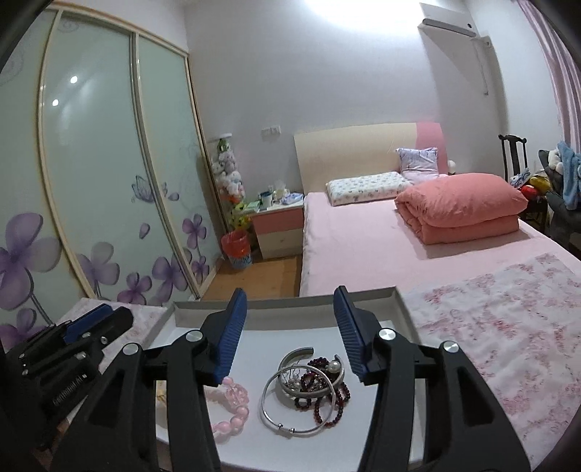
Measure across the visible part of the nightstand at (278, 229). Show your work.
Physical span ≈ 46.6 cm
Opposite edges: (275, 203), (283, 256)
Apparent span = √((283 − 275)² + (256 − 203)²) = 54 px
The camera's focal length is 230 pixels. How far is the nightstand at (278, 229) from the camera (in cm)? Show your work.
Depth = focal length × physical span / apparent span = 230 × 46.6 / 54 = 198.5 cm
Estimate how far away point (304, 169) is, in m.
1.936
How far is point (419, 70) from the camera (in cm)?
146.6
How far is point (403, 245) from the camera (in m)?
0.962
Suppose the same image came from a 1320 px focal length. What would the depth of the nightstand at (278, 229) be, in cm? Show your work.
Depth = focal length × physical span / apparent span = 1320 × 46.6 / 54 = 1139.1 cm
